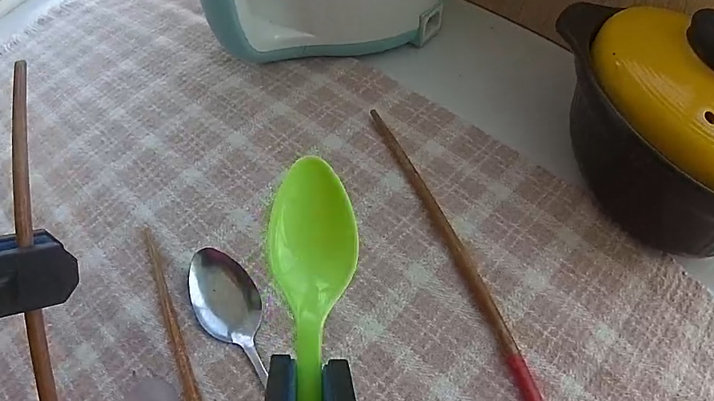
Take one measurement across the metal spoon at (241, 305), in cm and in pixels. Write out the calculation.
Actual size ≈ 3.4 cm
Edges: (211, 336), (258, 289)
Apparent size = √((258 - 211)² + (336 - 289)²) = 66 px
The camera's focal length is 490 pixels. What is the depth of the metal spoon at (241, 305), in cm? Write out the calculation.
Distance = focal length × actual size / apparent size = 490 × 3.4 / 66 = 25.2 cm
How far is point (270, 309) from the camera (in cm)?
25.2
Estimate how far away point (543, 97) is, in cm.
31.7
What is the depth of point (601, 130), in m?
0.222
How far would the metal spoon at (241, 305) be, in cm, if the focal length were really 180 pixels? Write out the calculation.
Distance = focal length × actual size / apparent size = 180 × 3.4 / 66 = 9.3 cm
